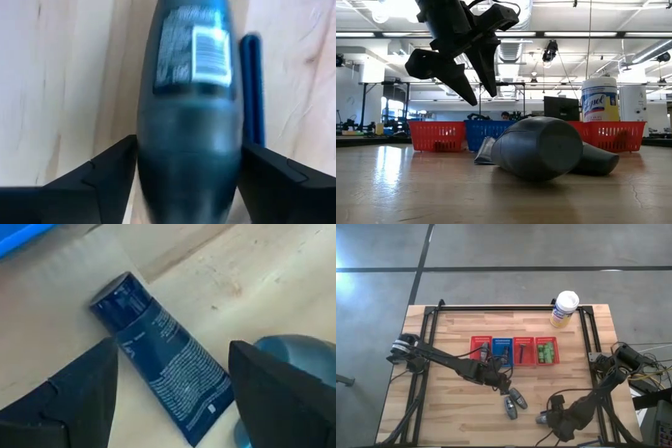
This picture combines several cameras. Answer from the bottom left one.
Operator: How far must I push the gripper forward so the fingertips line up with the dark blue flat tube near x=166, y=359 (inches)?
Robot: 2.2 in
